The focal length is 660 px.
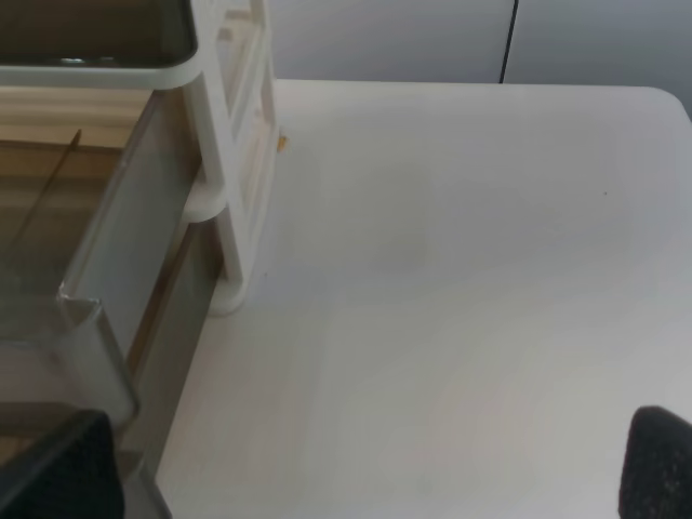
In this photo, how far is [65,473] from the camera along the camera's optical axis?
10.1 centimetres

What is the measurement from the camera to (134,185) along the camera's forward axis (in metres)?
0.301

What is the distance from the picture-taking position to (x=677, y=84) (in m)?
0.776

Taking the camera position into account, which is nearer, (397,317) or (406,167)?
(397,317)

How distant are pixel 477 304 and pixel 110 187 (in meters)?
0.277

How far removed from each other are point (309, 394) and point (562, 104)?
39.8 centimetres

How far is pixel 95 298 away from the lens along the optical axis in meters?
0.263

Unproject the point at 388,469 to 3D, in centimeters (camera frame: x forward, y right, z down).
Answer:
(38.6, 2.4, 12.2)

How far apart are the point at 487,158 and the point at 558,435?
264 millimetres

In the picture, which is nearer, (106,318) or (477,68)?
(106,318)

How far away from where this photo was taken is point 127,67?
30.9 cm

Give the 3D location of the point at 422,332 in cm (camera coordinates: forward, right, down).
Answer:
(45.1, 5.1, 4.9)

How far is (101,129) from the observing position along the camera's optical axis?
424 mm

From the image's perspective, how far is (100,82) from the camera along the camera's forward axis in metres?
0.311

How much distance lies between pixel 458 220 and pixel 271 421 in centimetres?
22.5

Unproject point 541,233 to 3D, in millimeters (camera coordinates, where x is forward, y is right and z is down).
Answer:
(519, 151, -22)

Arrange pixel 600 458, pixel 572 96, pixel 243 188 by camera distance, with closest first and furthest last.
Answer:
pixel 600 458 → pixel 243 188 → pixel 572 96

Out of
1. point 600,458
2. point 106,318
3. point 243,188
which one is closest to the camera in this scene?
point 106,318

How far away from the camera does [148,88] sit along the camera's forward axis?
1.035 feet

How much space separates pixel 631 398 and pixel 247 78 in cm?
33.2

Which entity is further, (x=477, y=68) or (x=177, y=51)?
(x=477, y=68)

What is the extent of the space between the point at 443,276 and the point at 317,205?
0.121m

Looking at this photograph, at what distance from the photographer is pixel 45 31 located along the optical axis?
1.036 feet
